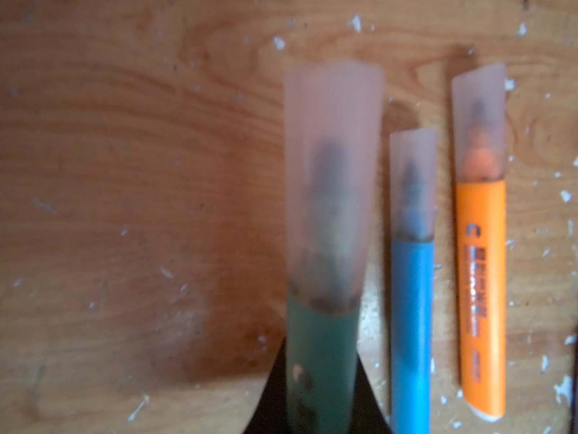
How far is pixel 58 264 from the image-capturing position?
87 mm

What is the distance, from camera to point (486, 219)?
0.081 meters

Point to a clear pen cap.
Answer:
(332, 169)

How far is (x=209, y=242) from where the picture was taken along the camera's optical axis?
8.9cm

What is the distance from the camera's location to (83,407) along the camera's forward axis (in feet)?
0.320

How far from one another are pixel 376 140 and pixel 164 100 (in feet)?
0.231

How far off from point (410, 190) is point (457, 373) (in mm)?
90

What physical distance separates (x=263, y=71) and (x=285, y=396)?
9.1 cm

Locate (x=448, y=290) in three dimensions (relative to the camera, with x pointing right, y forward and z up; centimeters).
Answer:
(6.9, 9.9, -2.9)

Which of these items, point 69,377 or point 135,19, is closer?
point 135,19

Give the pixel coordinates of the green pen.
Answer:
(318,357)

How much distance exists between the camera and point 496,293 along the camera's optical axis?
0.279 ft

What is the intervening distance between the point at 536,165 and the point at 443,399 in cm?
10.7

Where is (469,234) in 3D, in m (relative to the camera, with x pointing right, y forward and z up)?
(0.068, 0.086, -0.006)

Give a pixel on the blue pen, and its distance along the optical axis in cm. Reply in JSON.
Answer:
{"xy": [411, 319], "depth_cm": 8.7}

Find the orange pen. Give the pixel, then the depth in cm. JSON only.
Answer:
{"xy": [480, 281], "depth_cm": 8.7}

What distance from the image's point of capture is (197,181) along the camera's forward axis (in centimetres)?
8.5

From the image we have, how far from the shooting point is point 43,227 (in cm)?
8.5

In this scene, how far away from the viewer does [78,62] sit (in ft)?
0.250
